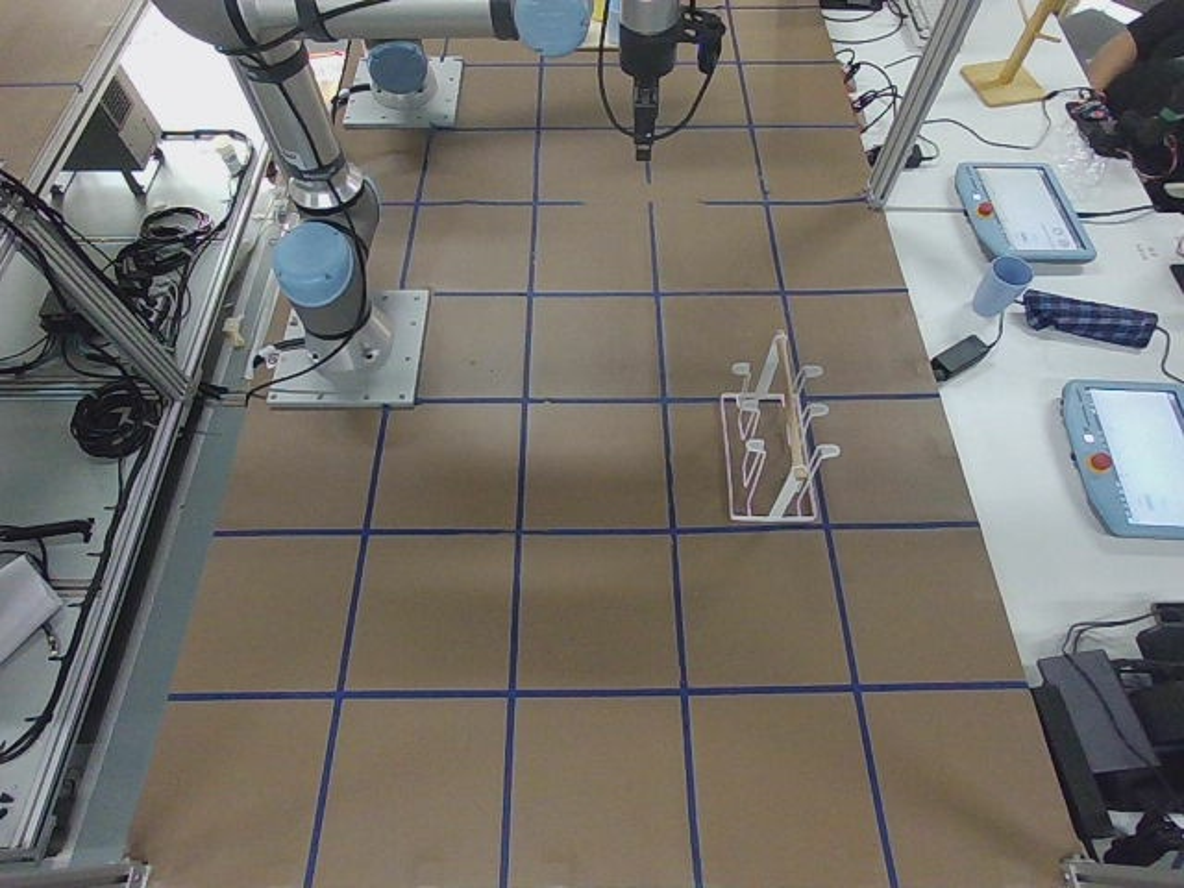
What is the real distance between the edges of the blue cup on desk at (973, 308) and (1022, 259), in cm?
12.1
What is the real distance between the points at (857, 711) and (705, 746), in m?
0.214
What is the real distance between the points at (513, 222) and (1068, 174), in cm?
124.9
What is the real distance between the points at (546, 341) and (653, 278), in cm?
25.1
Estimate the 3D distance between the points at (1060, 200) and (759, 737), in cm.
134.0
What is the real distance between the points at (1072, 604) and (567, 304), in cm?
97.5
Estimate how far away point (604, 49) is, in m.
0.817
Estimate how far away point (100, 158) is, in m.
2.239
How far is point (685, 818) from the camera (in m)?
0.869
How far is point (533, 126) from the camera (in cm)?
154.2
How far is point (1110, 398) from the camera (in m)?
1.228
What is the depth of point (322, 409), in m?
1.173
